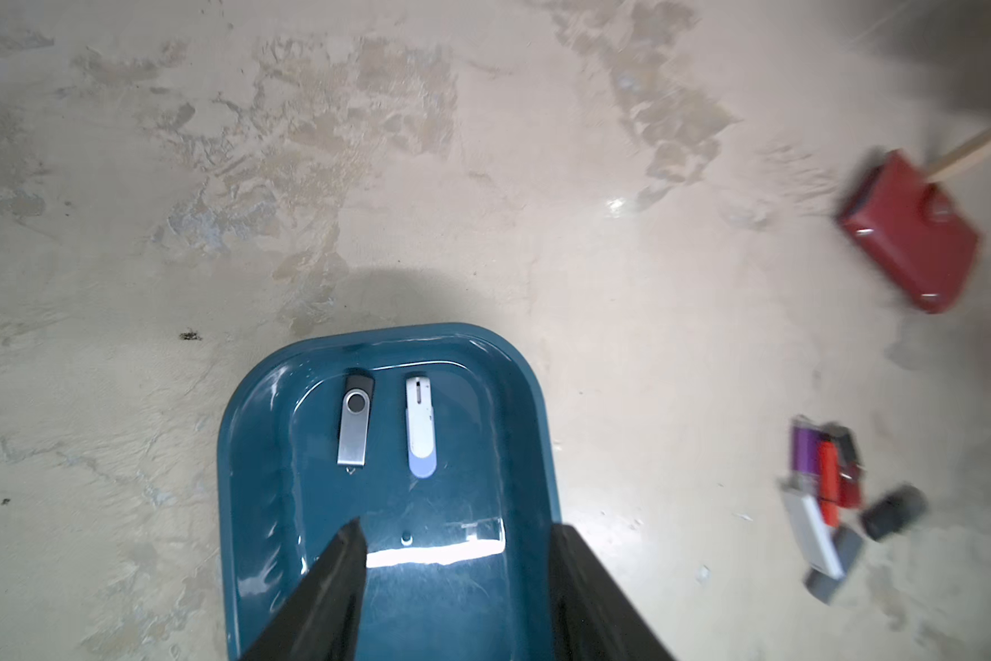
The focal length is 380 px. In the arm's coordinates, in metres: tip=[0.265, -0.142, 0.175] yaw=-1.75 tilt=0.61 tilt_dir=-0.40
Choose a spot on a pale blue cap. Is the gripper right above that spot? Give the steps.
Pale blue cap: at (422, 467)
Spot straight below the gripper: (427, 444)
Gap right in the picture ~ -0.003 m
Gap up in the picture ~ -0.014 m
Picture right, in the arm's axes = (cos(yaw), sin(yaw)) = (cos(-1.75), sin(-1.75)) = (-0.178, -0.984)
Picture up, in the arm's axes = (-sin(yaw), cos(yaw)) = (0.984, -0.178)
Move = gap right * picture right + gap up * picture up = -0.003 * (-0.178, -0.984) + (-0.014) * (0.984, -0.178) = (-0.013, 0.005) m
New position = tip + move = (0.265, -0.142) + (-0.013, 0.005) = (0.252, -0.137) m
Distance to move = sqrt((-0.013)**2 + 0.005**2) = 0.014 m
Lined up (within 0.02 m)? 0.014 < 0.02, so yes
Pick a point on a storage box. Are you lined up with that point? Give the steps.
Storage box: at (241, 469)
Spot straight below the gripper: (427, 444)
Gap right in the picture ~ -0.094 m
Gap up in the picture ~ -0.003 m
Picture right, in the arm's axes = (cos(yaw), sin(yaw)) = (cos(-1.75), sin(-1.75)) = (-0.178, -0.984)
Picture up, in the arm's axes = (-sin(yaw), cos(yaw)) = (0.984, -0.178)
Move = gap right * picture right + gap up * picture up = -0.094 * (-0.178, -0.984) + (-0.003) * (0.984, -0.178) = (0.014, 0.093) m
New position = tip + move = (0.265, -0.142) + (0.014, 0.093) = (0.279, -0.049) m
Distance to move = sqrt(0.014**2 + 0.093**2) = 0.094 m
Lined up (within 0.02 m)? 0.094 >= 0.02, so no
